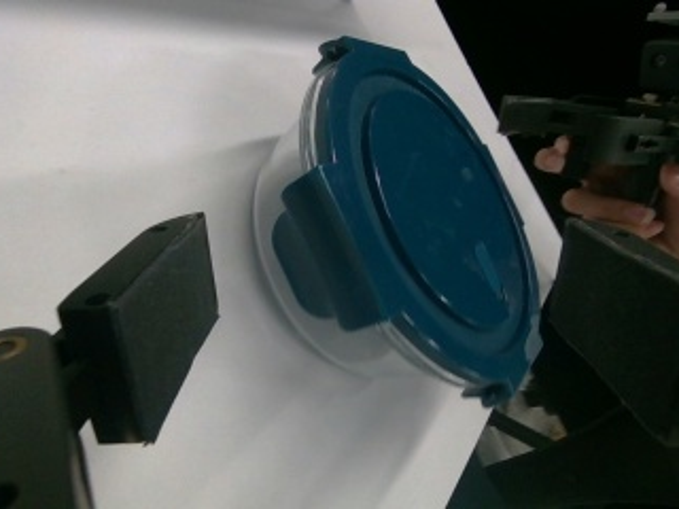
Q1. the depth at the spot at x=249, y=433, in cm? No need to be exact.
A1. around 16 centimetres

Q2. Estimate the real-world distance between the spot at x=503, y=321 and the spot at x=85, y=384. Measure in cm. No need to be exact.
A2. around 15 centimetres

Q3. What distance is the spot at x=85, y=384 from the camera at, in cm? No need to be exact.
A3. around 7 centimetres

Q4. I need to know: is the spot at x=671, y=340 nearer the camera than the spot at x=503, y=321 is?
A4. yes

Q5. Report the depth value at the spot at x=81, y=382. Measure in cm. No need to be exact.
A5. around 7 centimetres

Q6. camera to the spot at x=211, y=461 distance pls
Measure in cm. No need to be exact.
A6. around 15 centimetres

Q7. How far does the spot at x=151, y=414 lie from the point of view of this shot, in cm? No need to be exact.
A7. around 8 centimetres

